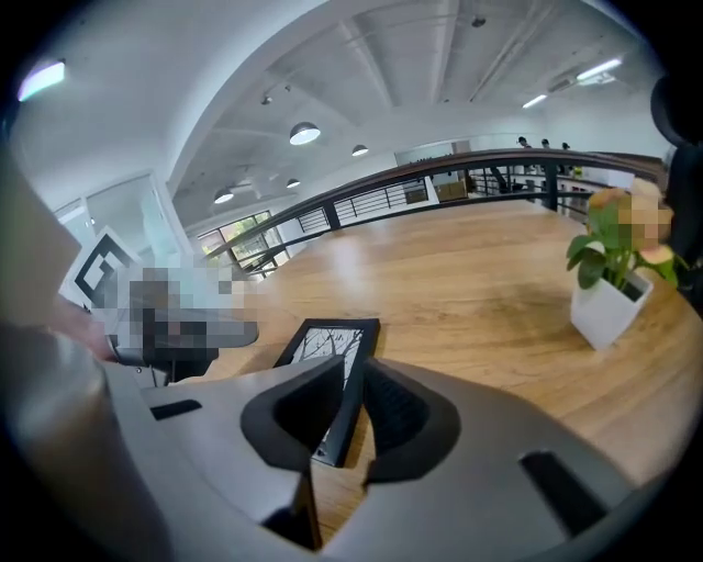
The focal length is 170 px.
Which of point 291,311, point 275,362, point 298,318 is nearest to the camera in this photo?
point 275,362

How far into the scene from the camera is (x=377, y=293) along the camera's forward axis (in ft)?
0.866

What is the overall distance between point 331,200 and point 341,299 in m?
0.800

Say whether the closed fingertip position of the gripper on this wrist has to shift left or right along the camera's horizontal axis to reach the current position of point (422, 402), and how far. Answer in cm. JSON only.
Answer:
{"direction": "right", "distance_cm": 3.4}

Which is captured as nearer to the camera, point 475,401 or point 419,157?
point 475,401

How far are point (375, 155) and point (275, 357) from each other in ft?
21.161

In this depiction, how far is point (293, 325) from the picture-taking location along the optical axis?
25.5 centimetres

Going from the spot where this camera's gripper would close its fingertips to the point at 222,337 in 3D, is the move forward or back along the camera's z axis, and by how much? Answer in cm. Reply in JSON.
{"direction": "forward", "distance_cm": 2.1}

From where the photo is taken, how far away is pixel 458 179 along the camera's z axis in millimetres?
4562

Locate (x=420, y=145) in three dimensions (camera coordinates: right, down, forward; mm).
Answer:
(2202, -4335, 4407)

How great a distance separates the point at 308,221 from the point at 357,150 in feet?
10.135

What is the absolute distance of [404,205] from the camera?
17.007 feet

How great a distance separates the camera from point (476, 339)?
0.456 ft

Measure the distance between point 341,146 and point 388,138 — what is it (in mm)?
1531

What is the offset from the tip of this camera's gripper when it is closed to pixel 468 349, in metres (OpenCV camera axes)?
(0.119, 0.018, 0.028)

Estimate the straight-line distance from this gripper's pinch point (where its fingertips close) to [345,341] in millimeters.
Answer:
81

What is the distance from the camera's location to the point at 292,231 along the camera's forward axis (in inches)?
248.32

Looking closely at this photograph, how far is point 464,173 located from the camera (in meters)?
4.349

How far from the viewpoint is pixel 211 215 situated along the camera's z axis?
11.818 feet

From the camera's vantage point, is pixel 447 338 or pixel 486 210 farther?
pixel 486 210

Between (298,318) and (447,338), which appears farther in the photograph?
(298,318)

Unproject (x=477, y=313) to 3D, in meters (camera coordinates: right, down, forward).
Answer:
(0.145, 0.043, 0.165)

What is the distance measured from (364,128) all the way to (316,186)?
2.538 m

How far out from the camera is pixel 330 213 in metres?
0.967

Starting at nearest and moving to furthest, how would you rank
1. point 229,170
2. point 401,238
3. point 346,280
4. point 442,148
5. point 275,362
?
point 275,362 < point 346,280 < point 401,238 < point 229,170 < point 442,148

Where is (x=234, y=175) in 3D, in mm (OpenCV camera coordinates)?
(-3185, -2722, 3459)

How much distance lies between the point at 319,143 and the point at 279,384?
5913mm
